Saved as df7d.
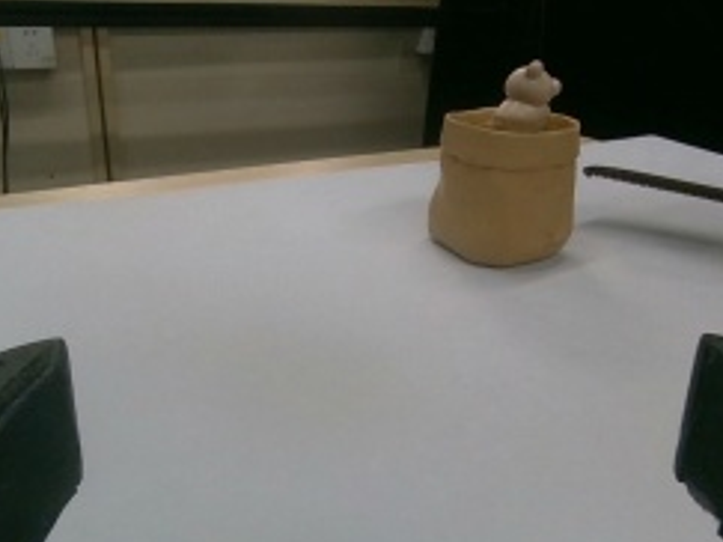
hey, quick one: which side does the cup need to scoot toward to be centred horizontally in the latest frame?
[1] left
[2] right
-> [1] left
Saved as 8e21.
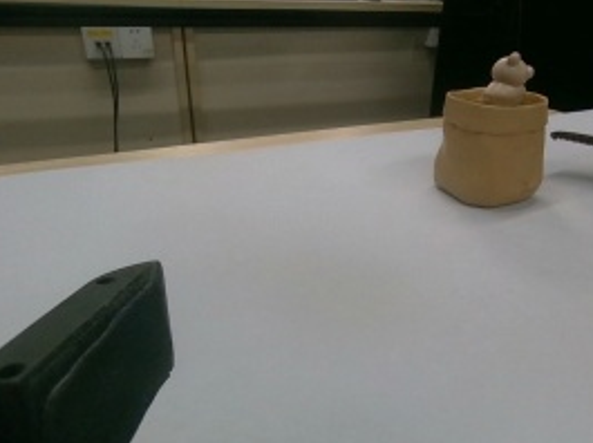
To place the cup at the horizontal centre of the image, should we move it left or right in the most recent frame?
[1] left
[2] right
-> [1] left
